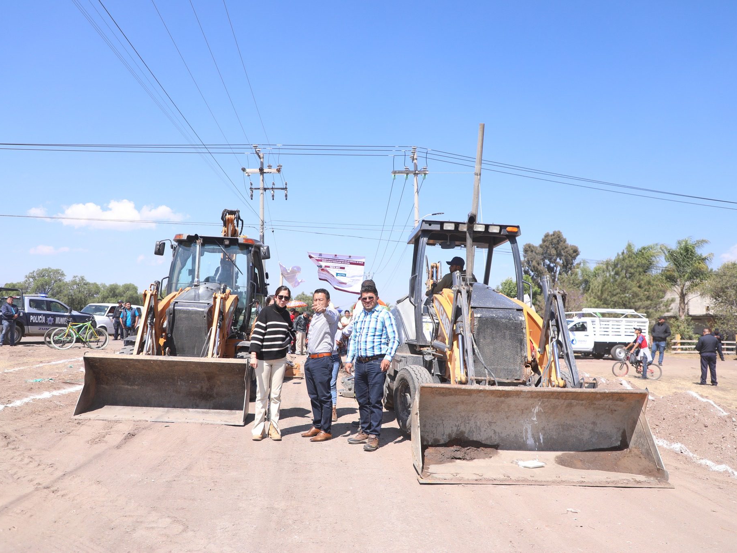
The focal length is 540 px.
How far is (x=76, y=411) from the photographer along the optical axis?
696cm

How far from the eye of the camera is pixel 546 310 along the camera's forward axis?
6503mm

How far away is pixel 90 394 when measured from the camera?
23.7 feet

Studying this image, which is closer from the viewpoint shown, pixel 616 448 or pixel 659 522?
pixel 659 522

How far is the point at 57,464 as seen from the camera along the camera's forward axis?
16.7 feet

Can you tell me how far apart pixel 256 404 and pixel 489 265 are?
396cm

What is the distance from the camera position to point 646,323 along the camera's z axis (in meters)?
23.3

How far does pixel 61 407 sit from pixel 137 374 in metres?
1.41

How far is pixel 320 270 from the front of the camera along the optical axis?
26.4 metres

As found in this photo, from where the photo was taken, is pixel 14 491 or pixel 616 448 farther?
pixel 616 448

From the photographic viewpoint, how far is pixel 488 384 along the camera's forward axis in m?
6.24

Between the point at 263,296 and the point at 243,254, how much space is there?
1.28 meters

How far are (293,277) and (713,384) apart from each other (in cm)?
1600

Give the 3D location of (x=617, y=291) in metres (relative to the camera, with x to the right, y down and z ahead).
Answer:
(16.20, 1.01, 35.65)

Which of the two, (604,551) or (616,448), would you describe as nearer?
(604,551)

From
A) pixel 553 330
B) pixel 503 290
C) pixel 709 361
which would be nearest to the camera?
pixel 553 330

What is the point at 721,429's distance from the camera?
808 cm

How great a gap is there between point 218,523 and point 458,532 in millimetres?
1751

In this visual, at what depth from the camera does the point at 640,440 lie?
18.0 feet

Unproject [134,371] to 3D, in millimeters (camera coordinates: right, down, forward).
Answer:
(-3212, 1306, 7319)

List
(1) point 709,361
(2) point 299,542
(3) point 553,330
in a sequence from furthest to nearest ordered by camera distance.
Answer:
1. (1) point 709,361
2. (3) point 553,330
3. (2) point 299,542

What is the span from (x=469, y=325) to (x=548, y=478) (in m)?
1.80

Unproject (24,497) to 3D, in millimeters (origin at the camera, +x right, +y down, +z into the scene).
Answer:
(-2711, 1743, 4184)
